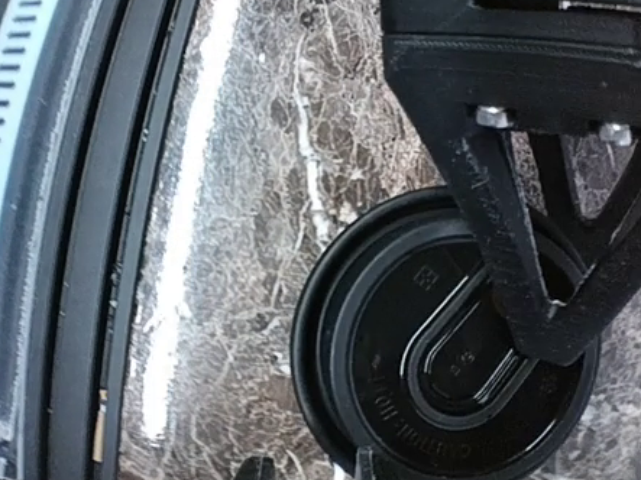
is pixel <52, 172> nearer to camera compared to pixel <578, 75>

No.

Is pixel <637, 464> further back in the scene than pixel <547, 327>?

Yes.

Is pixel <346, 359> more remote from the camera than pixel <378, 91>?

No.

Say the depth of pixel <433, 114>. [centimeters]

8.4 cm or so.

How much is the distance from pixel <637, 464> to pixel <346, 359>? [centimeters]

About 24.0 cm apart.

How far would I have to move to get from pixel <378, 91> to pixel <52, 172> in a straight line? [centimeters]

Just about 17.7 cm.

